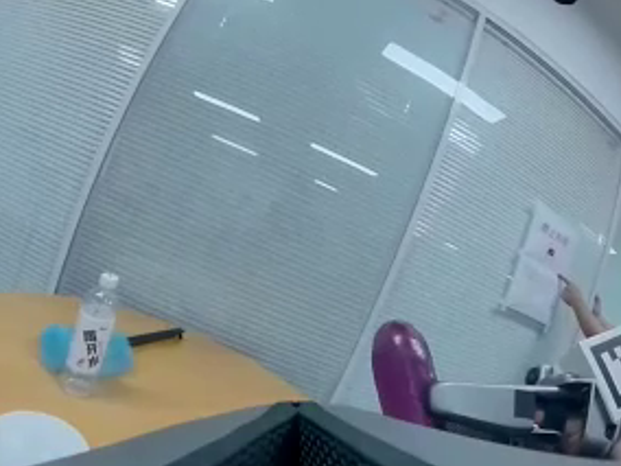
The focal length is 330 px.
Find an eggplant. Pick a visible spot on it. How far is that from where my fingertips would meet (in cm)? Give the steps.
Where the fingertips would meet: pixel (314, 388), depth: about 11.0 cm
Eggplant: pixel (405, 364), depth: about 23.5 cm
Forward = object depth - fingertip depth = 23.5 - 11.0 = 12.5 cm
Right of the fingertips: about 7.8 cm
Down from the fingertips: about 4.4 cm
Distance = sqrt(forward^2 + right^2 + down^2) = sqrt(12.5^2 + 7.8^2 + 4.4^2) = 15.4 cm
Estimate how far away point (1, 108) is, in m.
0.990
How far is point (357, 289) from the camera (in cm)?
116.1
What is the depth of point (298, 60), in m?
1.111
